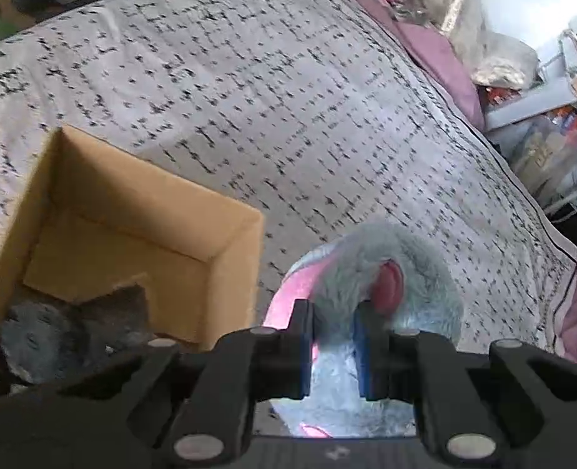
The distance between the lens and the surface at (519,296) is 60.5 centimetres.
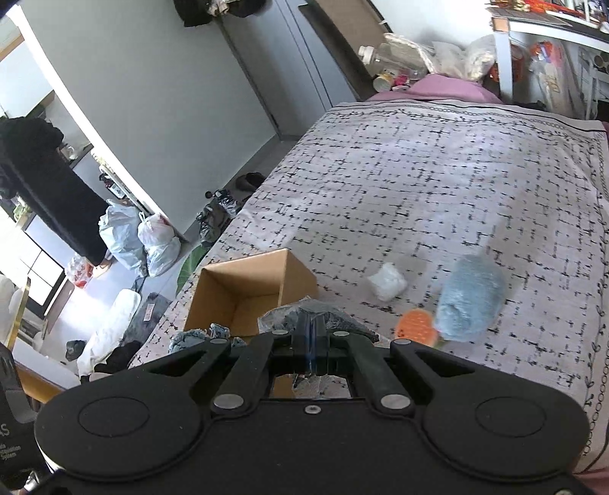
The distance between the lens and the surface at (377,322) is 33.6 centimetres.
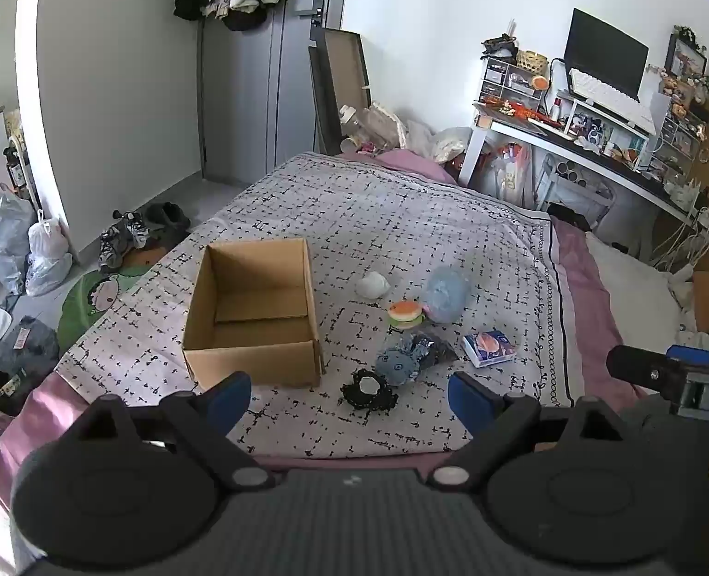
The distance between the lens and the surface at (446,64) is 109.0 centimetres.
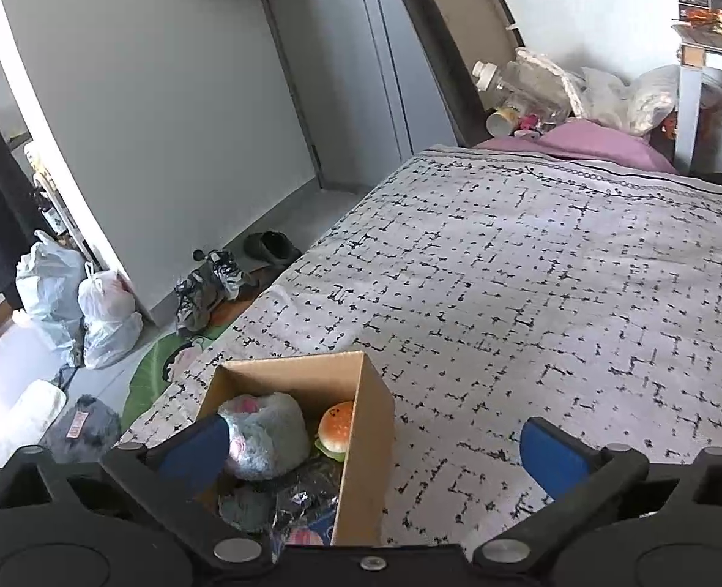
The distance between the lens and the surface at (236,392) is 43.0 centimetres.
